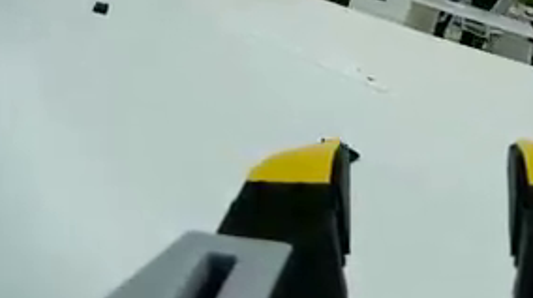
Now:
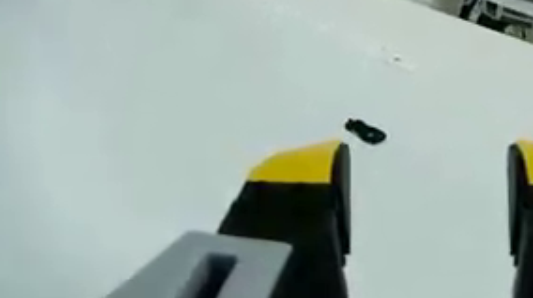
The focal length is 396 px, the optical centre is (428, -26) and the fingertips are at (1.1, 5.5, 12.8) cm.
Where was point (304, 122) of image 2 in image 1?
[290, 131]
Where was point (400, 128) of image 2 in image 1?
[379, 147]
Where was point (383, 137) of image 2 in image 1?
[357, 158]
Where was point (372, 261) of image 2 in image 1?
[369, 264]
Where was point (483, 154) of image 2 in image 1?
[464, 168]
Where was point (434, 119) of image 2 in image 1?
[417, 135]
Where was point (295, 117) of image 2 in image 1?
[279, 126]
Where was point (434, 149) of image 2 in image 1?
[419, 164]
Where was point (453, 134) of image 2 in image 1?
[433, 149]
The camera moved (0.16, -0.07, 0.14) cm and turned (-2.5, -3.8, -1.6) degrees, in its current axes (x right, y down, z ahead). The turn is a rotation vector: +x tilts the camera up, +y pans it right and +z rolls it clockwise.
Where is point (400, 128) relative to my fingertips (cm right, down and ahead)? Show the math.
Match in image 1: (379, 147)
Lens distortion: too large to triangulate
Estimated depth ≈ 32.6 cm
Right of the camera ≈ -2.4 cm
Down from the camera ≈ 13.4 cm
From the fingertips = (right, down, depth) - fingertips = (-2.4, 13.4, 32.6) - (1.1, 5.5, 12.8) = (-3.5, 7.9, 19.8) cm
Between the fingers? no
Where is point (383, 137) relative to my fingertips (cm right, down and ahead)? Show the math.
Match in image 1: (357, 158)
Lens distortion: too large to triangulate
Estimated depth ≈ 29.6 cm
Right of the camera ≈ -3.6 cm
Down from the camera ≈ 13.1 cm
From the fingertips = (right, down, depth) - fingertips = (-3.6, 13.1, 29.6) - (1.1, 5.5, 12.8) = (-4.7, 7.6, 16.8) cm
Between the fingers? no
